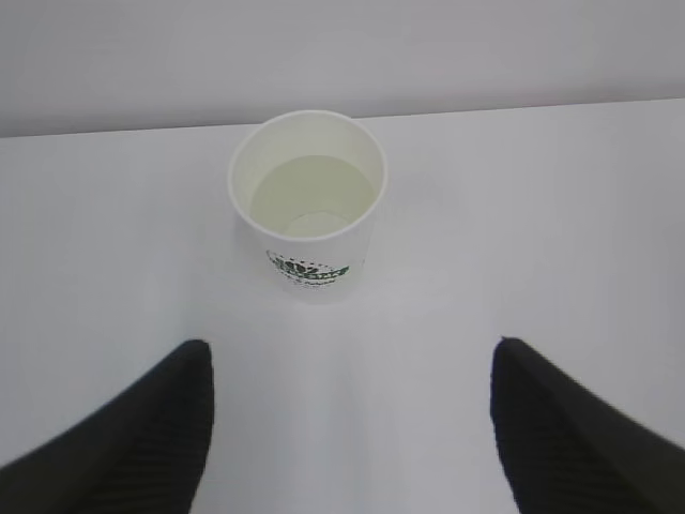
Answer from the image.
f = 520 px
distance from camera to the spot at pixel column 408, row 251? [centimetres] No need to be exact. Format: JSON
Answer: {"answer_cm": 39}
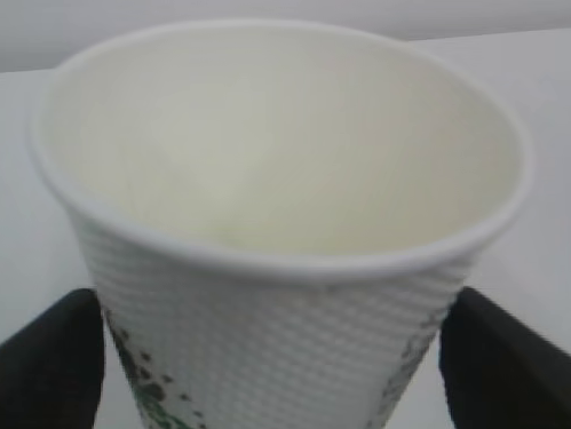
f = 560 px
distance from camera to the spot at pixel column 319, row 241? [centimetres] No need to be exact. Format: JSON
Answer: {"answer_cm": 15}
